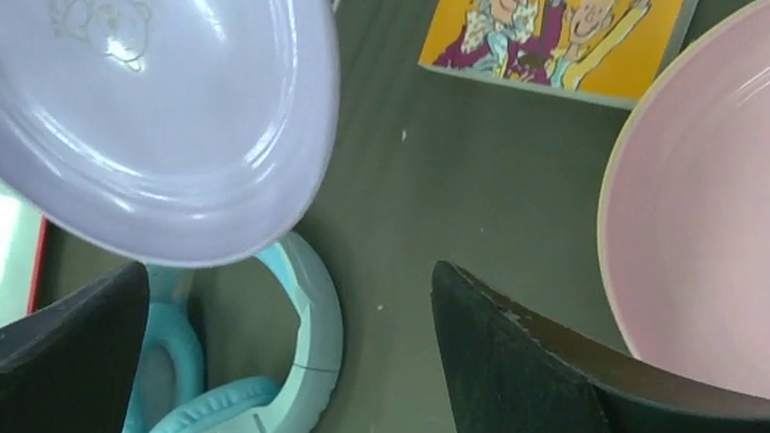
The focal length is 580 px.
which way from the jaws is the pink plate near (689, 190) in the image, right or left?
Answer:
right
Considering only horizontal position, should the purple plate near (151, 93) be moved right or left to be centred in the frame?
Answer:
right
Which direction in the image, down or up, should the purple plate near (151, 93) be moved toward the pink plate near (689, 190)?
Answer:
down
